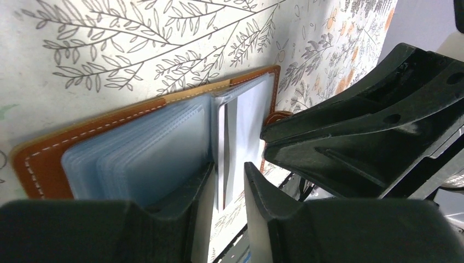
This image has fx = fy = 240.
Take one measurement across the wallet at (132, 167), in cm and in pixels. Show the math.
Real size ≈ 13.3 cm
Endpoints: (29, 196), (259, 134)
Apparent size = √((259 - 29)² + (196 - 134)²) = 238 px
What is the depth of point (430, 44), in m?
0.493
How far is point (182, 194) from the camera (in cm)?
8.9
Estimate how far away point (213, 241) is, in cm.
20.8
